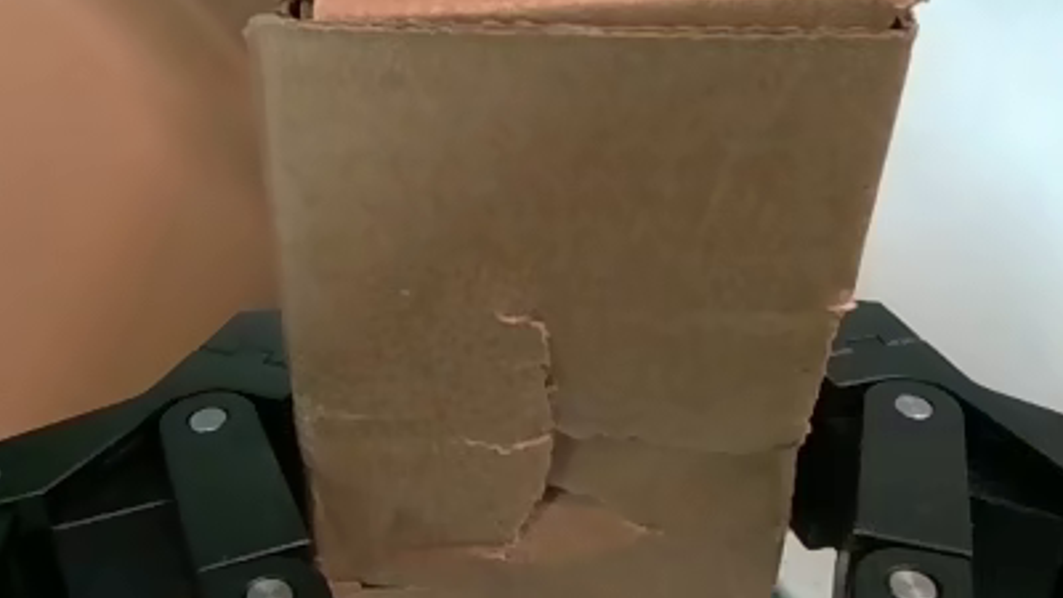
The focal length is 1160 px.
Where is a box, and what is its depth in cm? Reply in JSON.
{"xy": [585, 38], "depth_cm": 9.4}
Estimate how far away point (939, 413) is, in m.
0.124
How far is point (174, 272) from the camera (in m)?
0.321
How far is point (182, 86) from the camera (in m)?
0.376
